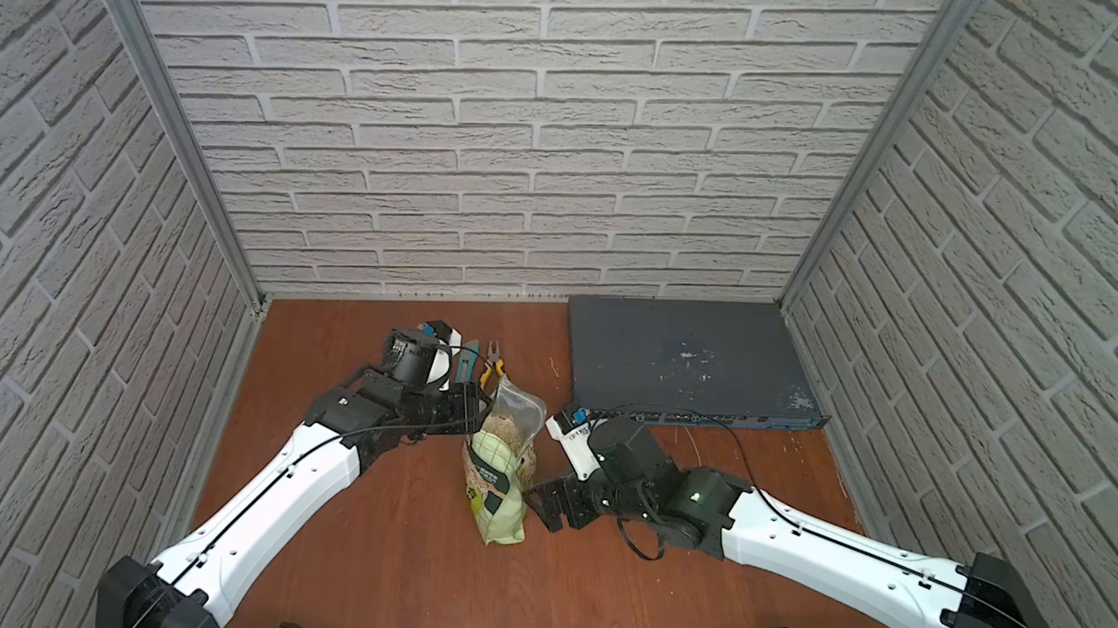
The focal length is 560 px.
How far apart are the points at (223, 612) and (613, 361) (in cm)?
80.9
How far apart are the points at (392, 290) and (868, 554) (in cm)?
101.2
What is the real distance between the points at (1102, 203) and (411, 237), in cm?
100.3
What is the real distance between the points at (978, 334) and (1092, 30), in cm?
36.8
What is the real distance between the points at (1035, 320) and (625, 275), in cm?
66.9
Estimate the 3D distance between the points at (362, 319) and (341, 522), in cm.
48.4
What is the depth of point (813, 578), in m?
0.496
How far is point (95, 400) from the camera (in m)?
0.770
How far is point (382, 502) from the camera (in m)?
0.936
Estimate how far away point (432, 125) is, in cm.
96.5
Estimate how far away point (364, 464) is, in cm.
56.0
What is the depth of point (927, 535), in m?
0.866
